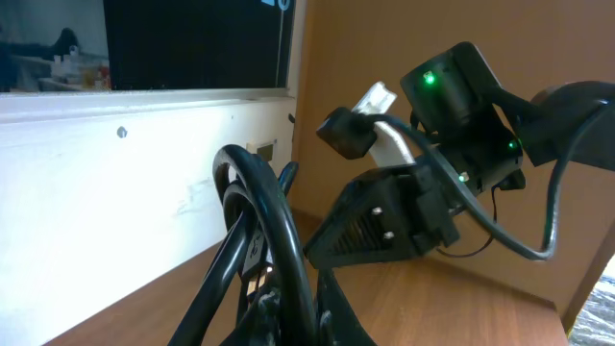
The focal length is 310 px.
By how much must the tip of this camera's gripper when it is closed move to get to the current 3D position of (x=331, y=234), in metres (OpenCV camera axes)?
(0.018, 0.012, 0.138)

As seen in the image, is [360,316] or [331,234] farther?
[360,316]

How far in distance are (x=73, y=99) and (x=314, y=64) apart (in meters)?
0.64

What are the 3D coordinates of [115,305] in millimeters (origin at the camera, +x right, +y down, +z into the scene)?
(-370, 253, 594)

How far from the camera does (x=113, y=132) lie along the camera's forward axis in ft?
1.69

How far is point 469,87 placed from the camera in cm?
25.8

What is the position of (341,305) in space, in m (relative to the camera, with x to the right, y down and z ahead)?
(0.007, 0.029, 0.070)

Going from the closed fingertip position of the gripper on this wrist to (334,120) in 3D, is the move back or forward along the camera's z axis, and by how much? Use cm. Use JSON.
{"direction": "forward", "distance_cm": 14.7}

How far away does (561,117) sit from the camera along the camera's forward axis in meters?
0.22

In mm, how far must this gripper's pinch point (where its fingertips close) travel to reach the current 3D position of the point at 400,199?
151

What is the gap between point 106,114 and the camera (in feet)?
1.64

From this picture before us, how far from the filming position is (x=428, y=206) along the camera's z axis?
0.725 feet

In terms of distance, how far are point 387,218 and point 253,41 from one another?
2.387 feet

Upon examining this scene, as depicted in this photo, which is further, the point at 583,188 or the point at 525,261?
the point at 525,261

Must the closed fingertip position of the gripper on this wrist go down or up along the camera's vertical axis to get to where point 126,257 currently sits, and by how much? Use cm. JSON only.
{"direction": "down", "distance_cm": 12.7}

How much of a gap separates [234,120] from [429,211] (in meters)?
0.63

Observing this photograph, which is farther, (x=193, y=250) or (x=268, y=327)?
(x=193, y=250)

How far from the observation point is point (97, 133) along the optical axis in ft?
1.61

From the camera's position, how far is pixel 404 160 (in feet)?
0.78

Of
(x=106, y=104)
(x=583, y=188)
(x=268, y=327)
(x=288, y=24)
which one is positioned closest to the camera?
(x=268, y=327)

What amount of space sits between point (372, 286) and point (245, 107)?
53.9cm

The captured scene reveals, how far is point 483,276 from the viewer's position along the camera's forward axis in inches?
33.09

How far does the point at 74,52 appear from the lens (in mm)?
473

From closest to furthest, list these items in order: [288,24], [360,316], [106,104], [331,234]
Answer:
[331,234] < [106,104] < [360,316] < [288,24]

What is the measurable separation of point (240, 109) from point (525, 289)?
86.5 cm

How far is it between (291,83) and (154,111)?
20.02 inches

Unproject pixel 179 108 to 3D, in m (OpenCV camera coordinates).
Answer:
(-0.255, -0.129, 0.615)
